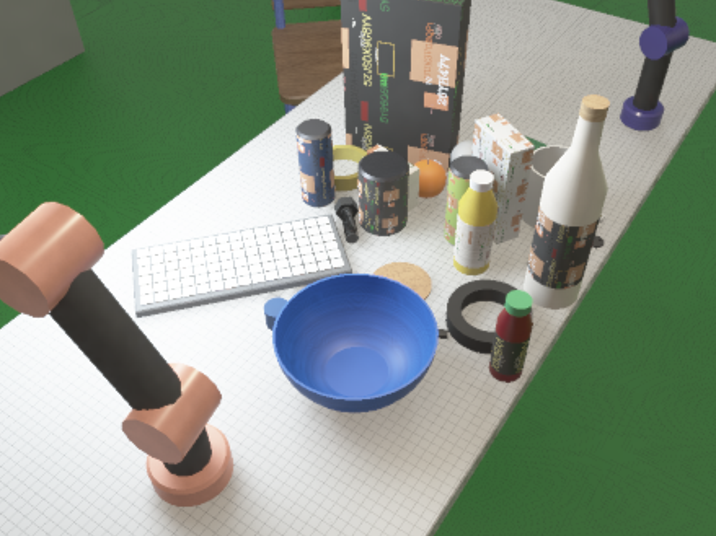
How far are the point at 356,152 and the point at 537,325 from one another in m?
0.441

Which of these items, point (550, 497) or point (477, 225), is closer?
point (477, 225)

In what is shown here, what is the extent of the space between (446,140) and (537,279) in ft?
1.027

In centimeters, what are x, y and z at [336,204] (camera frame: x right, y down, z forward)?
(-3.2, -9.8, 113.8)

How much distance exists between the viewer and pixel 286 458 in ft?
2.783

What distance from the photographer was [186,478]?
79.4 cm

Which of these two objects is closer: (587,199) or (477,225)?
(587,199)

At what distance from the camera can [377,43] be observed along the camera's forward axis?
1111 mm

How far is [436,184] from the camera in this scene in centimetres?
114.4

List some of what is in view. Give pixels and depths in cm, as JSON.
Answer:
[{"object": "bottle", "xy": [511, 338], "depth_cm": 85.9}, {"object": "can", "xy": [384, 193], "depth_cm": 105.4}, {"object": "bowl", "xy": [354, 341], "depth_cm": 96.3}]

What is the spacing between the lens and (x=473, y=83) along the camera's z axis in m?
1.424

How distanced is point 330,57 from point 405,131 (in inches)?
38.67

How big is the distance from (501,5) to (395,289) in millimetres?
983

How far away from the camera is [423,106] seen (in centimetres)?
115.7

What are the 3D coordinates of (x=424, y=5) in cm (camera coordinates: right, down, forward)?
(9.4, -36.8, 104.5)

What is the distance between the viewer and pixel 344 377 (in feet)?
3.034

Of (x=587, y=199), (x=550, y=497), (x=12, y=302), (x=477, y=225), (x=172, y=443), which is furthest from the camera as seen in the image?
(x=550, y=497)

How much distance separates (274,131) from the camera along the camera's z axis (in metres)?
1.322
